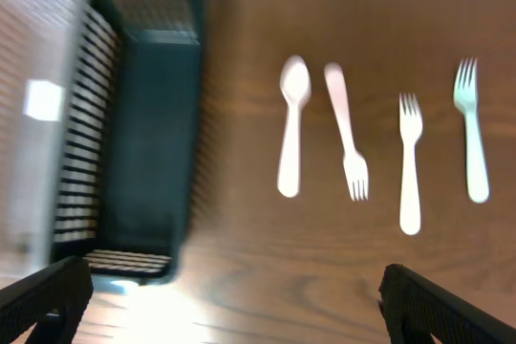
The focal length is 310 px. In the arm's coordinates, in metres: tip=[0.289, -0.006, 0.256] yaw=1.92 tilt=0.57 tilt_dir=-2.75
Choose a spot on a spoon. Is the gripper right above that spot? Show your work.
Spoon: at (294, 75)
Going straight down, the gripper lands at: (241, 233)
Error right in the picture: about 0.065 m
Error up in the picture: about 0.189 m
Picture right, in the arm's axes = (cos(yaw), sin(yaw)) = (cos(1.92), sin(1.92)) = (-0.342, 0.940)
Picture up, in the arm's axes = (-sin(yaw), cos(yaw)) = (-0.940, -0.342)
Move = error right * picture right + error up * picture up = 0.065 * (-0.342, 0.940) + 0.189 * (-0.940, -0.342) = (-0.200, -0.004) m
Target = tip + move = (0.289, -0.006) + (-0.200, -0.004) = (0.089, -0.010) m
Distance to move = sqrt((-0.200)^2 + (-0.004)^2) = 0.200 m
Lined up (within 0.02 m)? 0.200 >= 0.02, so no
